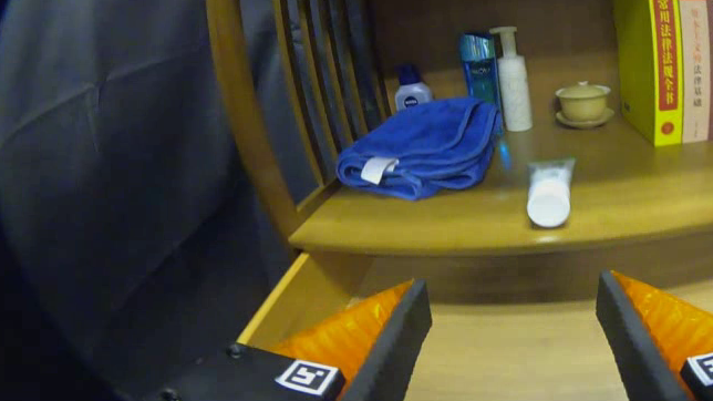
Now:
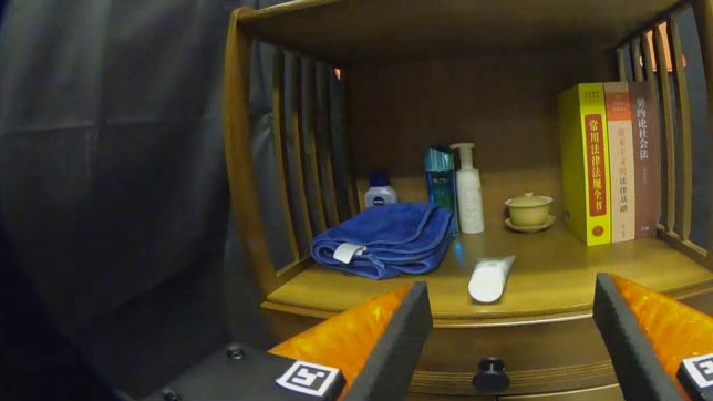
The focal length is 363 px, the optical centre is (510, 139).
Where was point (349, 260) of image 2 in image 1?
[379, 179]
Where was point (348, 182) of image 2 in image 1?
[374, 82]
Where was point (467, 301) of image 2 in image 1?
[524, 225]
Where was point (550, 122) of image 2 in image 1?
[606, 1]
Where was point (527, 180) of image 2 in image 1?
[581, 66]
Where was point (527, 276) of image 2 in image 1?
[591, 186]
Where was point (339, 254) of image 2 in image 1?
[368, 172]
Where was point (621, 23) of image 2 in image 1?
out of view
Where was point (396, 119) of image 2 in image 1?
[424, 8]
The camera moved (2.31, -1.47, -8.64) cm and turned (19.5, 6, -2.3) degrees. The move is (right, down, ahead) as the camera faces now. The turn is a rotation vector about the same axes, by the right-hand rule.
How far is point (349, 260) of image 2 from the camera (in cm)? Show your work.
Same point in image 1: (379, 179)
Lens distortion: too large to triangulate
Depth ≈ 41.9 cm
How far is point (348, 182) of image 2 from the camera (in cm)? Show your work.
Same point in image 1: (374, 82)
Lens distortion: too large to triangulate
Depth ≈ 65.5 cm
